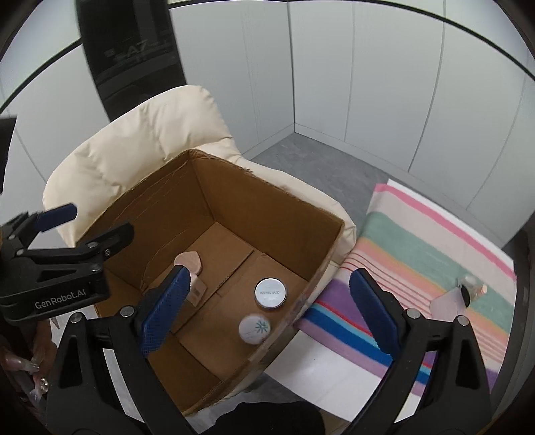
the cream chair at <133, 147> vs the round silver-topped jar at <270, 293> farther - The cream chair
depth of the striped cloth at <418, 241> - 36.9 centimetres
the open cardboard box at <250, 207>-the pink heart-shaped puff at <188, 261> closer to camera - The open cardboard box
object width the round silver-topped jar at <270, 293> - 5.4 centimetres
